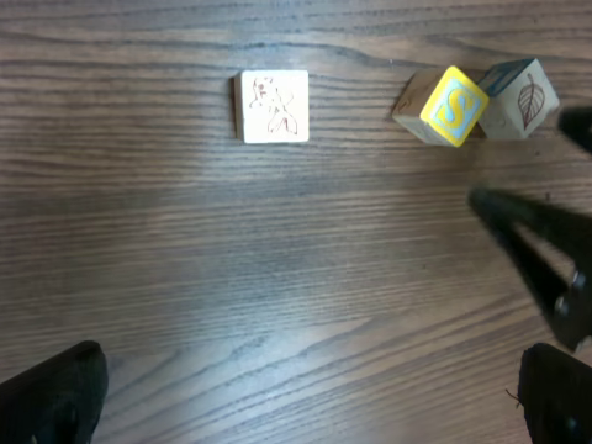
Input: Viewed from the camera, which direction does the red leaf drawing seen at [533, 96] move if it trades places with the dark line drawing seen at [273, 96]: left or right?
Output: left
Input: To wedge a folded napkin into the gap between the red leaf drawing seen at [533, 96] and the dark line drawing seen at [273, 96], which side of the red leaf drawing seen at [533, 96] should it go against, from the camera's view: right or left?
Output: left
